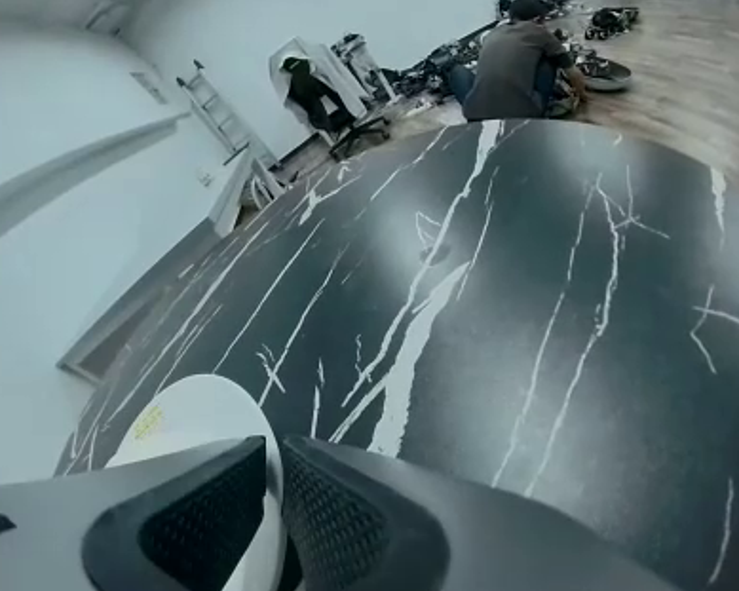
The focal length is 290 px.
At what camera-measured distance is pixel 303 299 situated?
244mm

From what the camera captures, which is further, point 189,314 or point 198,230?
point 198,230

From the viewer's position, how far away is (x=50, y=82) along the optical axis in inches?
35.10

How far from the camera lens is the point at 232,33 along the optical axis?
2649mm

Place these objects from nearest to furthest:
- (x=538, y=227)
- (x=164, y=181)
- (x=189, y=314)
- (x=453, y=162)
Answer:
1. (x=538, y=227)
2. (x=453, y=162)
3. (x=189, y=314)
4. (x=164, y=181)

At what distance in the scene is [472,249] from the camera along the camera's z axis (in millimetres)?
195

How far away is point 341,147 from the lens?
8.949ft

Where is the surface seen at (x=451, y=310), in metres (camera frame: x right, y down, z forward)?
(0.048, 0.009, 0.174)

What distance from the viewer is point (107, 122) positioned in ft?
4.48

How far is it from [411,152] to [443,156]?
0.05 metres

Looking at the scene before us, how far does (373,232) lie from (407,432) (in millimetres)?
171

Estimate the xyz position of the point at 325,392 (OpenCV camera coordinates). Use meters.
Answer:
(-0.025, 0.060, 0.173)

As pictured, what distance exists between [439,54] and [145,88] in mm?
3547

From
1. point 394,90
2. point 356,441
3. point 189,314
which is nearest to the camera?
point 356,441

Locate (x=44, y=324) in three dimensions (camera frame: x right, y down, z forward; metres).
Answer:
(-1.311, 0.133, 0.693)

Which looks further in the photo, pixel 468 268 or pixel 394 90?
pixel 394 90

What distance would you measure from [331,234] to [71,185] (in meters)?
1.95

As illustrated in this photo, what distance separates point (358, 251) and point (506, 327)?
0.14 metres

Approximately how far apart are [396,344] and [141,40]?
16.331 ft

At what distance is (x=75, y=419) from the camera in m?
0.68

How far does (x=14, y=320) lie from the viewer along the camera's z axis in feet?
1.84

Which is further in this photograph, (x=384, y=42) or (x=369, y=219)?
(x=384, y=42)

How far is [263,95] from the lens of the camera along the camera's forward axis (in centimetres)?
326.7
